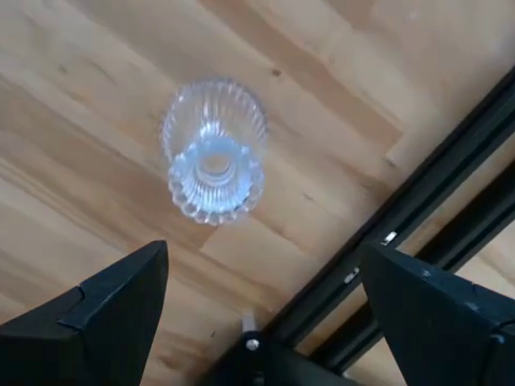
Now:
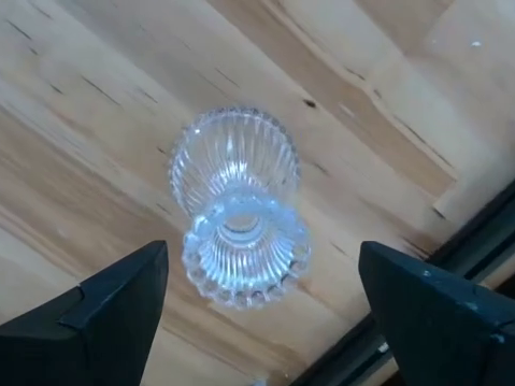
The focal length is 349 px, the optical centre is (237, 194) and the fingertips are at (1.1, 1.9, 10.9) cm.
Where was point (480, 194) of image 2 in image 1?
[424, 144]
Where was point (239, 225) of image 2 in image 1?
[214, 169]
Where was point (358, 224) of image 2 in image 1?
[323, 175]
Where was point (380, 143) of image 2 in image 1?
[336, 104]
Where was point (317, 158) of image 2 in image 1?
[284, 119]
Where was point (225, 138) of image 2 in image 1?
[203, 103]
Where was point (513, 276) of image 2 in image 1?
[456, 217]
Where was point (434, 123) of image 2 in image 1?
[381, 84]
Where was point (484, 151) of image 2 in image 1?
[425, 107]
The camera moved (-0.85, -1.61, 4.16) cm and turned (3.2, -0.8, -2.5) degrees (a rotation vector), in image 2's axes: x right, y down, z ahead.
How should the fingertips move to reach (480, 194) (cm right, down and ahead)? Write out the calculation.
In image 1: (424, 144)
Lens distortion: small
Corrected for the turn = (424, 144) rotated by (-3.2, 0.8, 2.5) degrees = (431, 172)
Disparity in x = 431 - 480 = -49 px
Pixels from centre = 431 - 237 = 194 px
Depth = (focal length · move right - pixels from centre · move ahead) / disparity = (349 · (-0.85) - 194 · 4.16) / (-49) = (-296.65 - 807.04) / (-49) = -1103.69 / (-49) = 22.5 cm
Right of the camera = (x - centre x) · depth / focal length = (480 - 237) · 22.5 / 349 = 15.7 cm
Down from the camera = (y - centre y) · depth / focal length = (194 - 194) · 22.5 / 349 = 0.0 cm
From the fingertips = (right, down, depth) - fingertips = (15.7, 0.0, 22.5) - (1.1, 1.9, 10.9) = (14.6, -1.9, 11.6) cm
Between the fingers? no
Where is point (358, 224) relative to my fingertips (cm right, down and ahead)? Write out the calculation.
In image 1: (323, 175)
Lens distortion: small
Corrected for the turn = (323, 175) rotated by (-3.2, 0.8, 2.5) degrees = (328, 198)
Disparity in x = 328 - 358 = -30 px
Pixels from centre = 328 - 237 = 91 px
Depth = (focal length · move right - pixels from centre · move ahead) / disparity = (349 · (-0.85) - 91 · 4.16) / (-30) = (-296.65 - 378.56) / (-30) = -675.21 / (-30) = 22.5 cm
Right of the camera = (x - centre x) · depth / focal length = (358 - 237) · 22.5 / 349 = 7.8 cm
Down from the camera = (y - centre y) · depth / focal length = (224 - 194) · 22.5 / 349 = 1.9 cm
From the fingertips = (right, down, depth) - fingertips = (7.8, 1.9, 22.5) - (1.1, 1.9, 10.9) = (6.7, 0.0, 11.6) cm
Between the fingers? no
